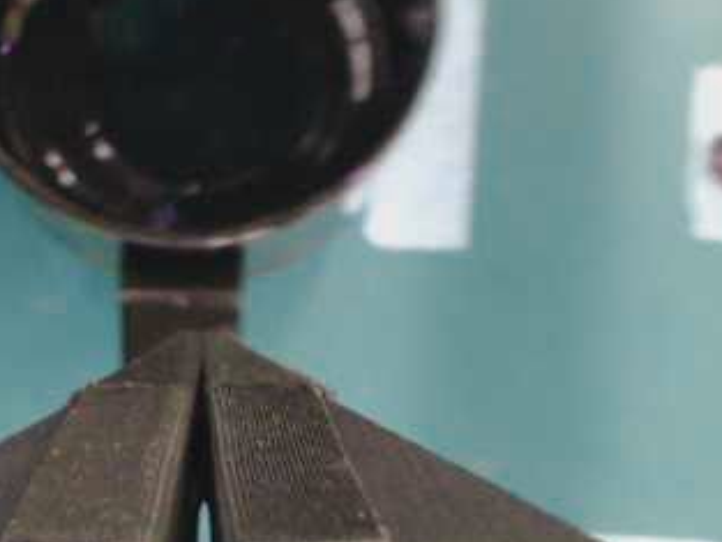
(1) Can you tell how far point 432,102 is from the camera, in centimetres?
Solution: I'd say 26.7 cm.
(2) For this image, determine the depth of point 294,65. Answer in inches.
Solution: 10.0 in.
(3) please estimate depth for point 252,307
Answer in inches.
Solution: It's roughly 10.2 in from the lens.
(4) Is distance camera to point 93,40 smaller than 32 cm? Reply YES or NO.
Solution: YES
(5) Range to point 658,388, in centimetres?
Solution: Estimated at 26.4 cm.
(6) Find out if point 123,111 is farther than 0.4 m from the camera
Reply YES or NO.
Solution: NO
